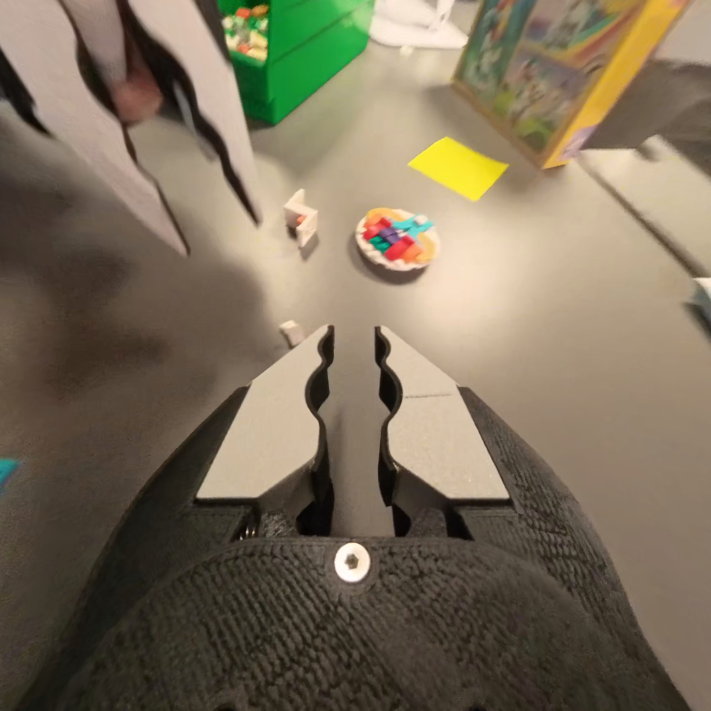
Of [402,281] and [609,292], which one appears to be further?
[609,292]

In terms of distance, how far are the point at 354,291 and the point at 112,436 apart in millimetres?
160

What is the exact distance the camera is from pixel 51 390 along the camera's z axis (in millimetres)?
152

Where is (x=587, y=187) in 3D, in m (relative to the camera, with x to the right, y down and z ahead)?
(0.250, -0.181, 0.322)

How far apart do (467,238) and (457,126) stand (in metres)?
0.194

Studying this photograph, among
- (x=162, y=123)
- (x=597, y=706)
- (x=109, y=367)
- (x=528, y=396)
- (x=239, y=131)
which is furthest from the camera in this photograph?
(x=162, y=123)

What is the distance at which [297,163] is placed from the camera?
0.896ft

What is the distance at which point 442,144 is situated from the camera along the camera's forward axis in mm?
325

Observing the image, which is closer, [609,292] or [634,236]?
[609,292]

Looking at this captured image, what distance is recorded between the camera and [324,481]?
14.7 cm

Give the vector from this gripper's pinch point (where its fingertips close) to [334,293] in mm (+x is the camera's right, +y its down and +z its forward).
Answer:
(-14, -29, 54)

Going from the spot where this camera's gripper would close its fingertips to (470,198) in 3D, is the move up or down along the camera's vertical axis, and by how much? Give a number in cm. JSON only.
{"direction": "up", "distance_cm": 13.6}

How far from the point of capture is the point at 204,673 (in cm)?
3.9

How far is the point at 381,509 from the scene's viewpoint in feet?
0.482

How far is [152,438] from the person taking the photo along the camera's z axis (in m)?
0.148

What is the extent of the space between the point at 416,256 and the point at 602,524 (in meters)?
0.192

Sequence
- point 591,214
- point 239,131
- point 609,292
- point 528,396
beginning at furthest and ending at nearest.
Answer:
1. point 591,214
2. point 609,292
3. point 528,396
4. point 239,131

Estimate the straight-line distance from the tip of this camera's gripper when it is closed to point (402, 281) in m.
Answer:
0.088

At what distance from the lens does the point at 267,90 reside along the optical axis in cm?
26.5

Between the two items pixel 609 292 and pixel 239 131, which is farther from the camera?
pixel 609 292

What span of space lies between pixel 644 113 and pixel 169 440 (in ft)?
2.037

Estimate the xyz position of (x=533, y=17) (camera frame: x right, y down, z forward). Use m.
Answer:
(0.175, -0.332, 0.293)

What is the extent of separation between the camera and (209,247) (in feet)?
0.693

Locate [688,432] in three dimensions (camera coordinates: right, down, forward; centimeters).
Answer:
(21.6, 5.0, 19.3)

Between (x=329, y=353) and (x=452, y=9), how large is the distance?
817 mm

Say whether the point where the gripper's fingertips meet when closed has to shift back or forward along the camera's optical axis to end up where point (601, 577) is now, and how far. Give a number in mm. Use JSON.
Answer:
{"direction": "back", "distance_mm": 102}

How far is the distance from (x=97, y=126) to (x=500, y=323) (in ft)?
0.778
